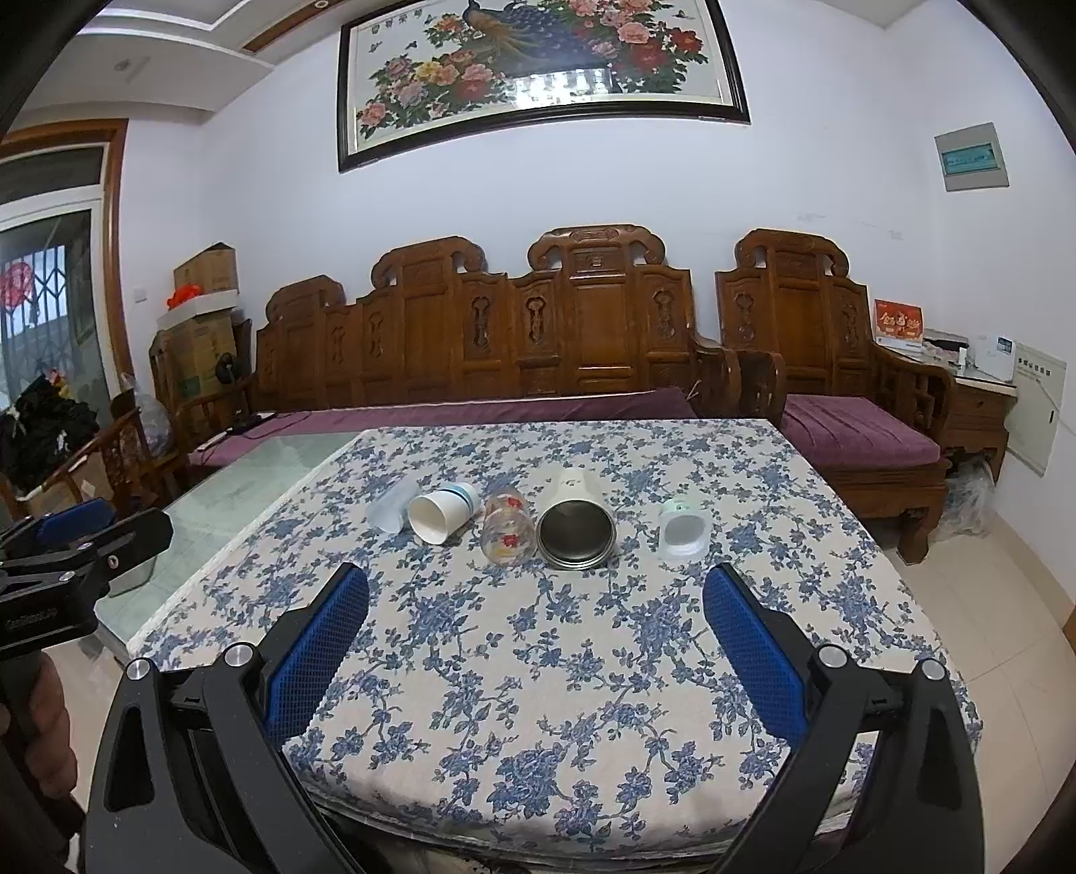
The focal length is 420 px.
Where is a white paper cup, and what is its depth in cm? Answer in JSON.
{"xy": [438, 514], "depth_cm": 52.5}
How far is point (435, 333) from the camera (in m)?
1.62
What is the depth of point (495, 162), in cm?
138.5
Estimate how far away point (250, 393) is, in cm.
181.7
